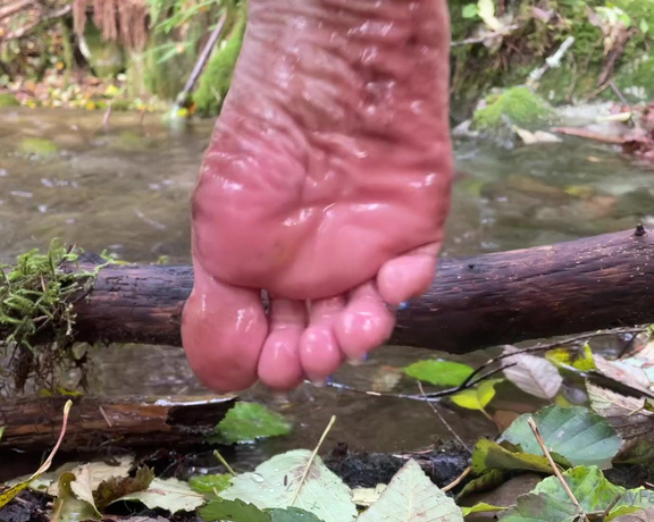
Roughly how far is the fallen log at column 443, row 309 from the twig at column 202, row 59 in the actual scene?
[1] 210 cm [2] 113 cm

2

